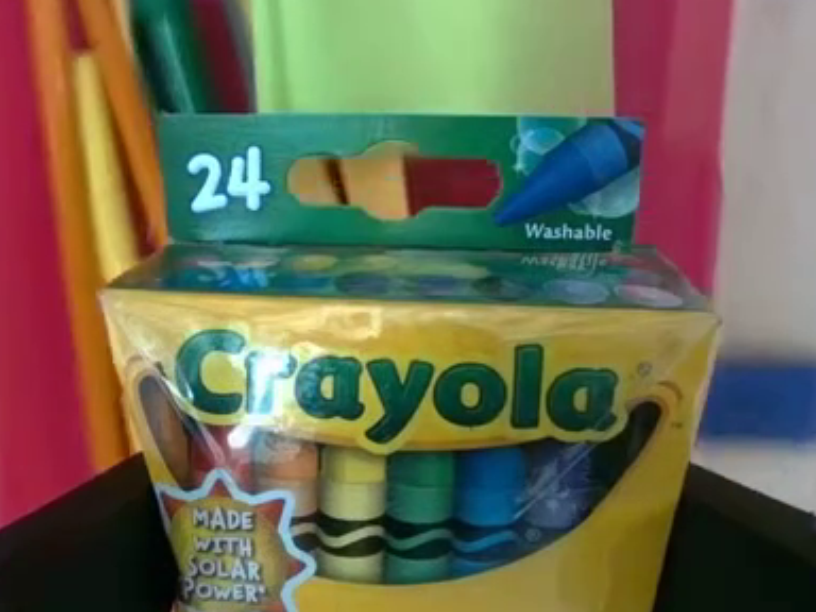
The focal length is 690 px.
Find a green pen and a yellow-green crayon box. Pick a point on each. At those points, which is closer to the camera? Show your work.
Green pen: at (162, 15), depth ≈ 14.6 cm
Yellow-green crayon box: at (413, 381), depth ≈ 7.3 cm
Depths: 7.3 < 14.6
Answer: yellow-green crayon box
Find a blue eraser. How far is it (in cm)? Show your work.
Pixel: (768, 404)
Opposite edges: (765, 440), (767, 359)
Apparent size = sqrt((767 - 765)^2 + (440 - 359)^2) = 81 px
Physical size ≈ 1.8 cm
Distance from the camera = focal length * physical size / apparent size = 690 * 1.8 / 81 = 15.3 cm
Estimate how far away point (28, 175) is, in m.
0.157
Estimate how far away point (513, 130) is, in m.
0.083
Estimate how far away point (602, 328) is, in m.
0.070
